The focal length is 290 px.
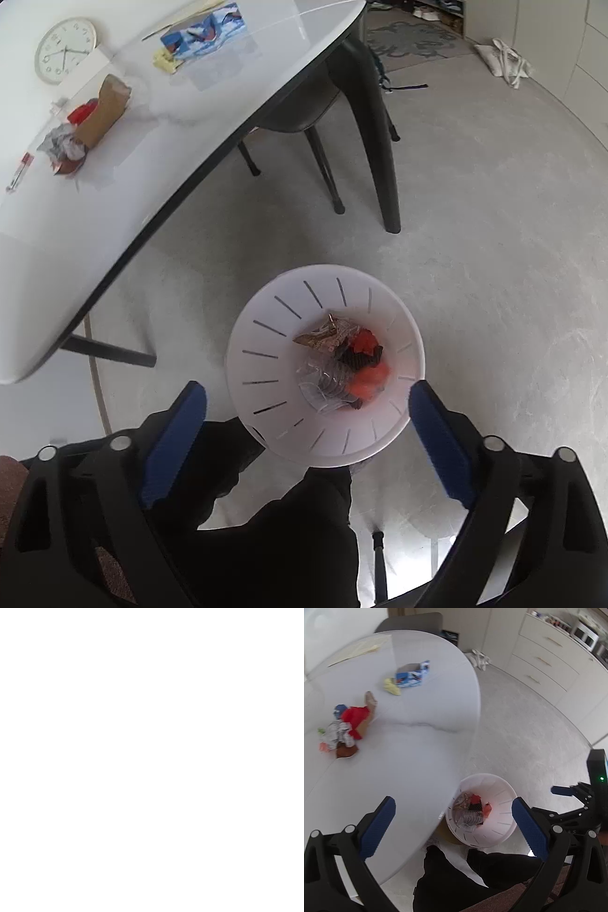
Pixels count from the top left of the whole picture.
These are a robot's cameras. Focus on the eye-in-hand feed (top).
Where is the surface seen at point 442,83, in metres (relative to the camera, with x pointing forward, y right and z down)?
(1.007, 0.693, -1.114)

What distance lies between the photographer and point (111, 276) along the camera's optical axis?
187 mm

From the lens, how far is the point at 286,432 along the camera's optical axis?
38.6cm

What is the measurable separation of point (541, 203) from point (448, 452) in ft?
3.867

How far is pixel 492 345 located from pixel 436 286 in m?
0.261

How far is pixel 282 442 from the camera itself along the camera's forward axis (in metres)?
0.352

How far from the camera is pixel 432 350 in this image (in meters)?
0.790

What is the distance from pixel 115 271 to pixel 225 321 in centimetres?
83.7

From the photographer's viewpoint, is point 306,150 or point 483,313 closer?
point 483,313

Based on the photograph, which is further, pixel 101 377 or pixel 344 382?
pixel 101 377

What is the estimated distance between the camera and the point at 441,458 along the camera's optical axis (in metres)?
0.075

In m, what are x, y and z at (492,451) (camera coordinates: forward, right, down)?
(0.061, 0.053, 0.042)

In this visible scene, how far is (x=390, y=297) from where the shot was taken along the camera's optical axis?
1.123 ft

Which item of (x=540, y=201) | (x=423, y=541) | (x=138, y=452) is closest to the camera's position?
(x=138, y=452)

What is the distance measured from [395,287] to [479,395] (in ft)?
1.398

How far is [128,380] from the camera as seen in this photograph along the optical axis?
3.591 feet

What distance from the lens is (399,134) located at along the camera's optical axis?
99.4 cm
